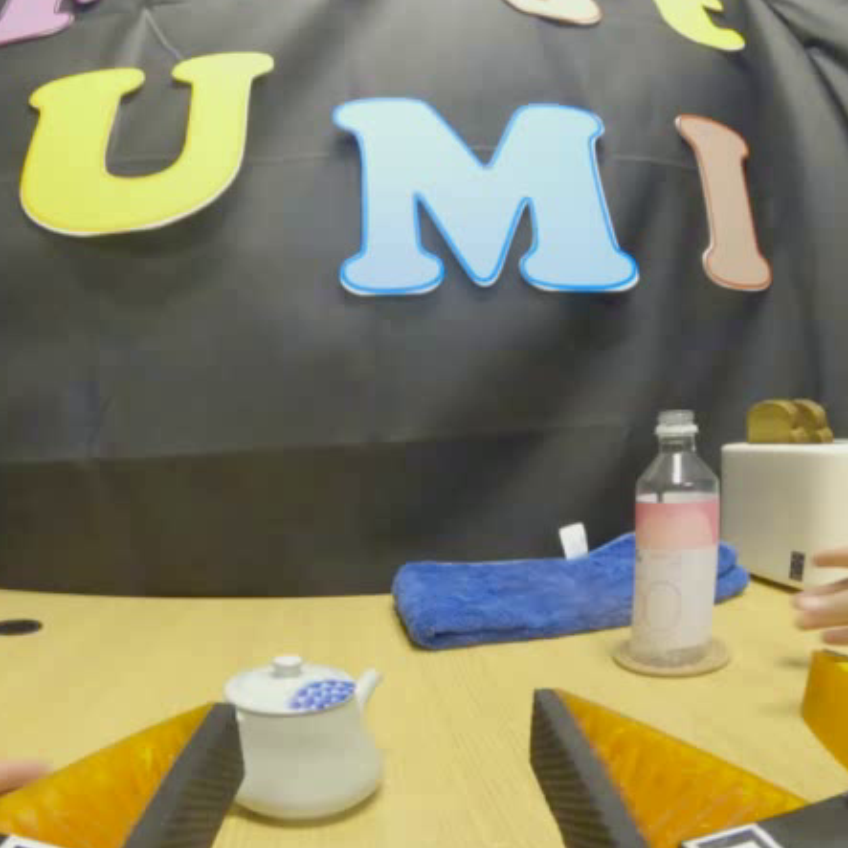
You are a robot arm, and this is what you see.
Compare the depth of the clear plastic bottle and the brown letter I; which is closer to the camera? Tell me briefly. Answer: the clear plastic bottle
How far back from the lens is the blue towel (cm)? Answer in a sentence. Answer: The depth is 51.8 cm.
